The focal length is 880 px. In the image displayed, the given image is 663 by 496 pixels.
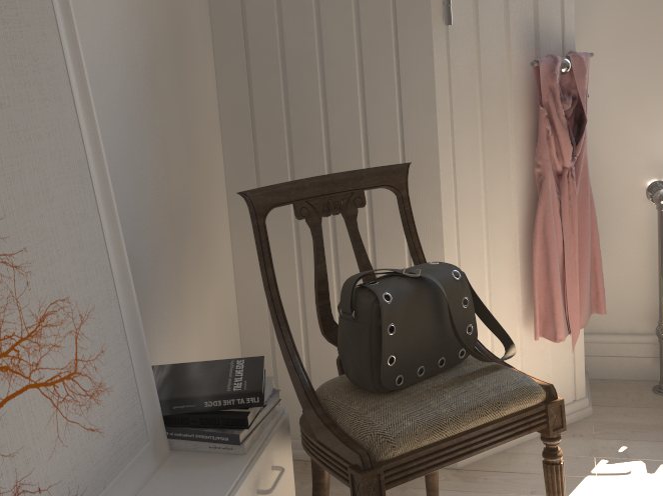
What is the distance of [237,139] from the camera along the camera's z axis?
245 centimetres

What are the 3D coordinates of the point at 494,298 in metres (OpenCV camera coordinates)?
(0.46, 0.14, 2.52)

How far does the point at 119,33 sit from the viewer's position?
1.88 m

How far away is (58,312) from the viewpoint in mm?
1454

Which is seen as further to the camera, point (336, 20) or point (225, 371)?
point (336, 20)

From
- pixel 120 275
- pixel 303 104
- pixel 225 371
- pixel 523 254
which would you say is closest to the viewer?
pixel 120 275

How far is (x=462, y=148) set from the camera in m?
2.37

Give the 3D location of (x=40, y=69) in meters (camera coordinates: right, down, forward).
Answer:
(-0.49, -0.30, 1.47)

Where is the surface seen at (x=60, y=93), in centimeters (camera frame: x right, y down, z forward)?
(-47, -27, 152)

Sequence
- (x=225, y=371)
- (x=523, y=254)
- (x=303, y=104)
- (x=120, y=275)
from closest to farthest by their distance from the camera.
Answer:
(x=120, y=275)
(x=225, y=371)
(x=303, y=104)
(x=523, y=254)

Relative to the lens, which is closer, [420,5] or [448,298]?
[448,298]

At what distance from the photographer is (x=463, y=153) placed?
7.79 ft

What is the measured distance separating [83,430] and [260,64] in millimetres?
1217

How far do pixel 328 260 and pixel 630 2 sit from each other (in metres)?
1.26

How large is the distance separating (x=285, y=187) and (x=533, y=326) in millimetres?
973

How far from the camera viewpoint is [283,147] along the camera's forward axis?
2428mm

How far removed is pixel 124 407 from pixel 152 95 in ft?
2.51

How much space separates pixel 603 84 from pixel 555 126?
48 cm

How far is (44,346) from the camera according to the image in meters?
1.41

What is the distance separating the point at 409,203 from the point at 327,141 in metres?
0.34

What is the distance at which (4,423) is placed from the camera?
1.30 metres

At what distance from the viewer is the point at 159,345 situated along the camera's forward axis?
2087mm

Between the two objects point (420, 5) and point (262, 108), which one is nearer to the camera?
point (420, 5)
